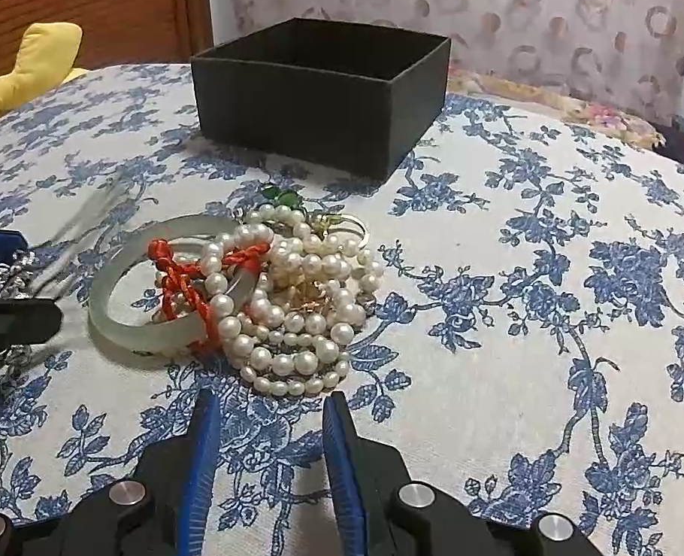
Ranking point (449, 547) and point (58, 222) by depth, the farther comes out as point (58, 222).
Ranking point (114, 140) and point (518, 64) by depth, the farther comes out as point (518, 64).
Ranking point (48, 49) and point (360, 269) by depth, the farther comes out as point (48, 49).
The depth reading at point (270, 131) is 0.256 meters.
